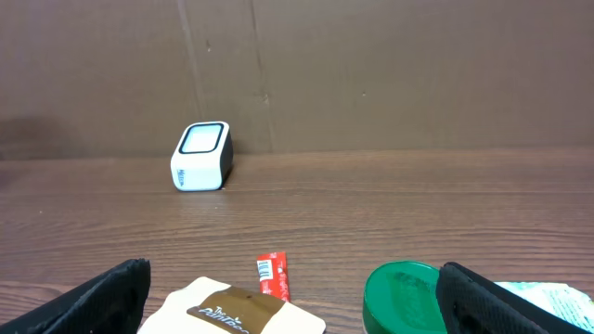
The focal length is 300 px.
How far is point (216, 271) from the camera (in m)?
0.35
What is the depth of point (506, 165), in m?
0.50
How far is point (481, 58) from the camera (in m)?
0.51
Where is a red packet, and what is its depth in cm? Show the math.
Location: (271, 261)
Edge pixels: (260, 278), (287, 276)
Apparent span = √((287 − 260)² + (278 − 276)²) = 27 px
Real span ≈ 2.9 cm
Depth = focal length × real span / apparent span = 300 × 2.9 / 27 = 32.2 cm
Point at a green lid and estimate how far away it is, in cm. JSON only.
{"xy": [401, 307], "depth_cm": 18.9}
